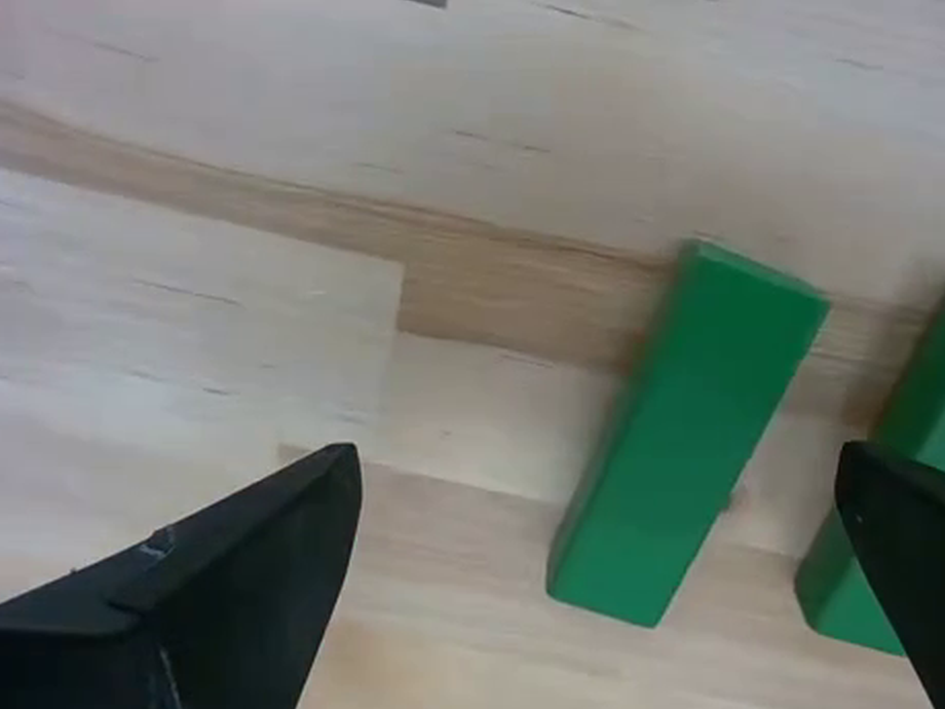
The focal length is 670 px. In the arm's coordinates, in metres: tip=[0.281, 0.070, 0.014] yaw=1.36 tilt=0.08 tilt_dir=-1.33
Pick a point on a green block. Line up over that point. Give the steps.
Green block: at (683, 432)
Where the gripper would land: (614, 431)
Error right in the image ≈ 0.013 m
Error up in the image ≈ 0.001 m
Image right, in the arm's axes = (cos(yaw), sin(yaw)) = (cos(1.36), sin(1.36)) = (0.209, 0.978)
Image up, in the arm's axes = (-sin(yaw), cos(yaw)) = (-0.978, 0.209)
Move = error right · image right + error up · image up = 0.013 · (0.209, 0.978) + 0.001 · (-0.978, 0.209) = (0.002, 0.013) m
Goal = tip + move = (0.281, 0.070) + (0.002, 0.013) = (0.283, 0.083) m
Distance to move = √(0.002² + 0.013²) = 0.013 m
Lined up before moving (within 0.02 m)? 0.013 < 0.02, so yes
